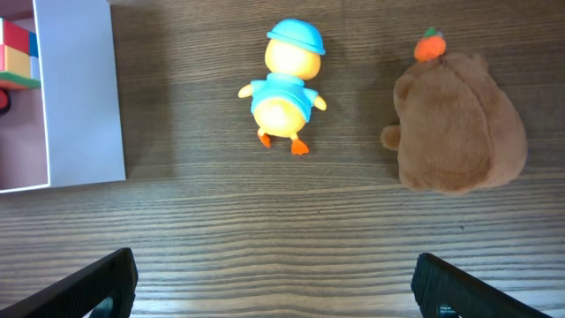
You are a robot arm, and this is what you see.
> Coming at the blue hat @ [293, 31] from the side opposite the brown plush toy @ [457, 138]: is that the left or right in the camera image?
Left.
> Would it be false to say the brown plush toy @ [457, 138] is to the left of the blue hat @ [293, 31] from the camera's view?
Yes.
